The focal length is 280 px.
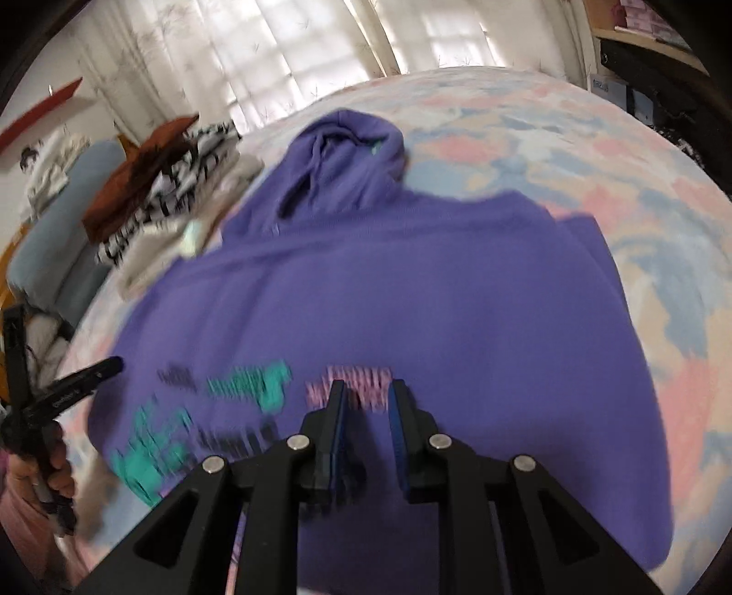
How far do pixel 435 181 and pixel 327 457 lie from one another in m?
0.285

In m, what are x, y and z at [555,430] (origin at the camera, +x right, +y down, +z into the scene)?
(0.083, 0.051, 0.096)

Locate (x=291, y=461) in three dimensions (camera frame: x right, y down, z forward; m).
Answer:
(-0.022, 0.042, 0.070)

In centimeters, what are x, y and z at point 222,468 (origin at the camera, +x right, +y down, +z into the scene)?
(-4.1, 4.3, 6.3)

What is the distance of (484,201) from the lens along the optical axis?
19.8 cm

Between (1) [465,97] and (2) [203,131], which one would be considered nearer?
(2) [203,131]

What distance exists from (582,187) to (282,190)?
362mm

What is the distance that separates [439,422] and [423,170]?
0.284m

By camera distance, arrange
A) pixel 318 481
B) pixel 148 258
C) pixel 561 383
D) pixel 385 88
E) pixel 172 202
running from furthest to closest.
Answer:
pixel 385 88 → pixel 148 258 → pixel 172 202 → pixel 561 383 → pixel 318 481

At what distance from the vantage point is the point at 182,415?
0.153 meters

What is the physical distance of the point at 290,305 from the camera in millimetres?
183

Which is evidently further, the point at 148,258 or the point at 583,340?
the point at 148,258

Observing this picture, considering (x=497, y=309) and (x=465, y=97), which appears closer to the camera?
(x=497, y=309)

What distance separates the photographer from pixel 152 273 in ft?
1.270

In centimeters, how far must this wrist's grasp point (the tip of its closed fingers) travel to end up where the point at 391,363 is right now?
1.9

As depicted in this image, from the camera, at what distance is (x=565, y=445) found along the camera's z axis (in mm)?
90

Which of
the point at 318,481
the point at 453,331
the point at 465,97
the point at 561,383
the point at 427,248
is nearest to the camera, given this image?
the point at 318,481

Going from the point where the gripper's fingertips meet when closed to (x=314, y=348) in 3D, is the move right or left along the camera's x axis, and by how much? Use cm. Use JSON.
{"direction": "left", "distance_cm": 3.1}

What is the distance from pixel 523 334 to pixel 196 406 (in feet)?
0.659

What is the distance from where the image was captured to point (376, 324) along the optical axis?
15.6 cm

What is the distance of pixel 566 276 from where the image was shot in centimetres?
13.8

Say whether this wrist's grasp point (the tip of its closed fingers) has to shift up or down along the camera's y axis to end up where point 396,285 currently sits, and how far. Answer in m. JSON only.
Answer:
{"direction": "up", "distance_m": 0.054}

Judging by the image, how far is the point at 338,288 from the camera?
0.592ft

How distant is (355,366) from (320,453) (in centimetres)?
6.8

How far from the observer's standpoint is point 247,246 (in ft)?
0.840

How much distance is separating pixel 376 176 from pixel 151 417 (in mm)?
306

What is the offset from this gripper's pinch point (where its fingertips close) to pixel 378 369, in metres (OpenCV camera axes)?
(0.005, -0.009, 0.009)
